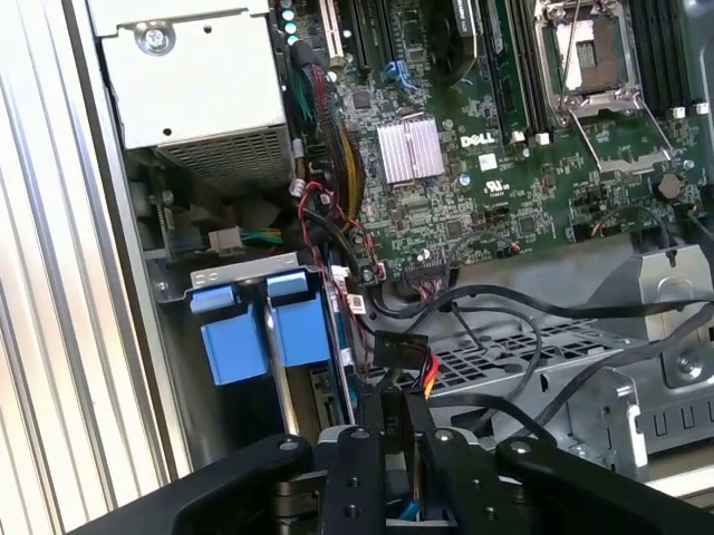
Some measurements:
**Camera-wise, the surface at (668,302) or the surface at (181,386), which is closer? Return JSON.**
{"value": "surface at (181,386)"}

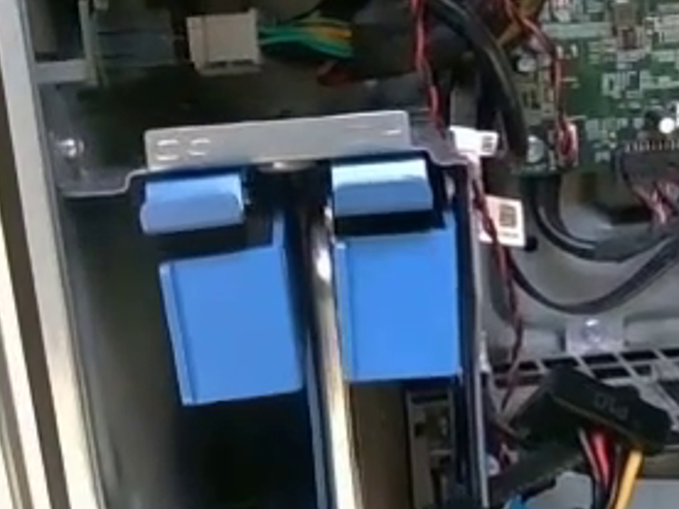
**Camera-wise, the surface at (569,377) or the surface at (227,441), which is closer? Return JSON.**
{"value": "surface at (569,377)"}

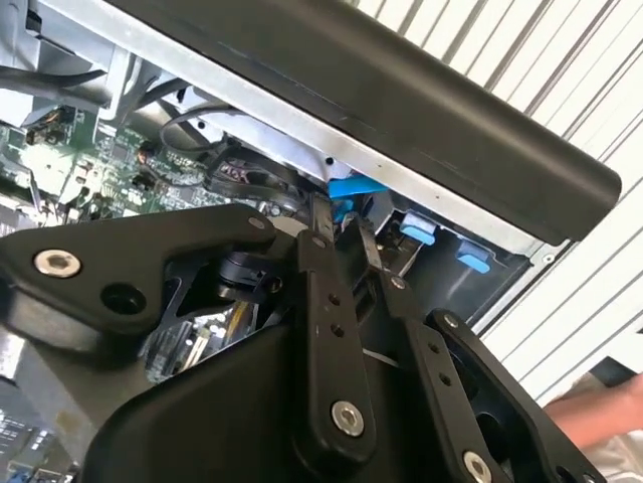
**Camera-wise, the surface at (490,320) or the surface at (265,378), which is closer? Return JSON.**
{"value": "surface at (265,378)"}

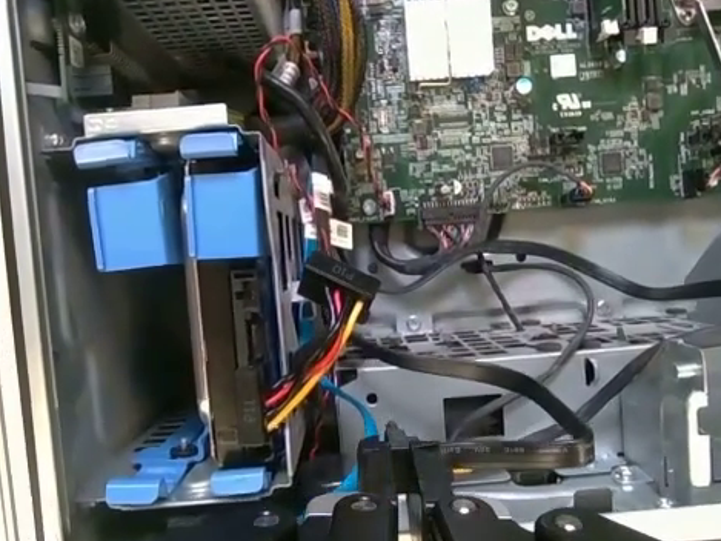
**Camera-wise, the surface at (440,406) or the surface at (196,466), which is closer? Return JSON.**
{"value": "surface at (196,466)"}

